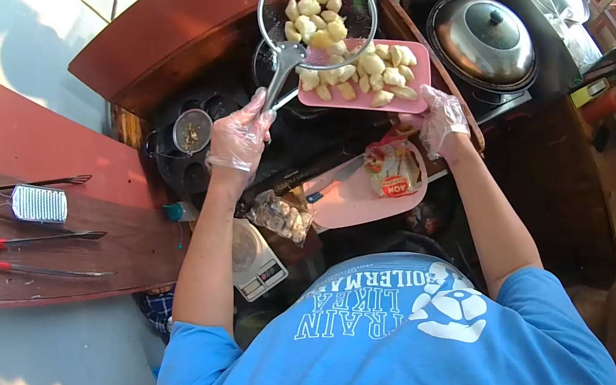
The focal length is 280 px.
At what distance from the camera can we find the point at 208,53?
0.673m

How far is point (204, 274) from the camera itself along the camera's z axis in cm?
37.6

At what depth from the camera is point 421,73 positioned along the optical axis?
17.48 inches

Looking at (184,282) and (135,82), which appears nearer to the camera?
(184,282)

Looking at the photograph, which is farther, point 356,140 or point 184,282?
point 356,140

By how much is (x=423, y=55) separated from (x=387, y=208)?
0.424m

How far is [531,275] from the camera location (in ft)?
0.939

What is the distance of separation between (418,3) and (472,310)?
73.0 cm

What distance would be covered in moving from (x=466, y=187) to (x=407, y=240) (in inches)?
9.57

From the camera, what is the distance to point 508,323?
0.689ft

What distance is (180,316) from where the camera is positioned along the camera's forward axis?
0.371 meters

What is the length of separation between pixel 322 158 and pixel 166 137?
441 mm

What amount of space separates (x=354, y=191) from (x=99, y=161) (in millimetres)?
669

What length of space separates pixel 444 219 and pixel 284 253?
0.573 m

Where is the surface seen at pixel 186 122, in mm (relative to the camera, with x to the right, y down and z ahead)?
(-331, -184, 702)

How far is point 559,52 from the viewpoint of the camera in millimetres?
495

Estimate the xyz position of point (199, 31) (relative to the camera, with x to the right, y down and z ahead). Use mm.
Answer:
(-287, -401, 600)

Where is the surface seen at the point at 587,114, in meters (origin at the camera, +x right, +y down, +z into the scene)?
(0.942, -0.257, 0.579)

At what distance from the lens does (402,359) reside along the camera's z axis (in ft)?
0.697

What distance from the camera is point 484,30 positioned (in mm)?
507
